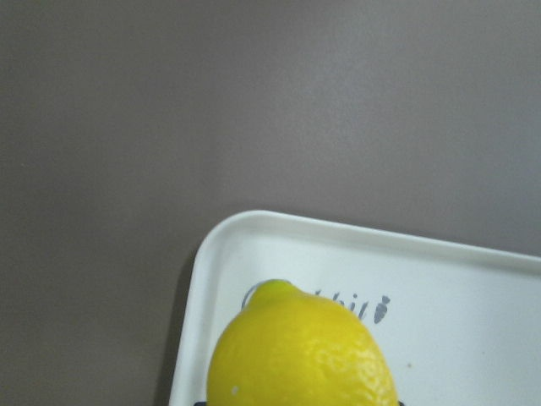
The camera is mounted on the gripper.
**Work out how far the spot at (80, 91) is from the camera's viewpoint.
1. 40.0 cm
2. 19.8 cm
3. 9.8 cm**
2

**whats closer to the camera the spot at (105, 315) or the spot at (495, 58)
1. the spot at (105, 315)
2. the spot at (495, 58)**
1

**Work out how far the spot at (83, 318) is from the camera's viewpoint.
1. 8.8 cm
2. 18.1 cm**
2

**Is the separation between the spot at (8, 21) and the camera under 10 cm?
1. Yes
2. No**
2

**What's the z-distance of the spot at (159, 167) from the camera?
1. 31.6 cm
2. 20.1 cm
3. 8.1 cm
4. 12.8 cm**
2

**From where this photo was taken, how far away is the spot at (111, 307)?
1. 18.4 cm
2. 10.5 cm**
1

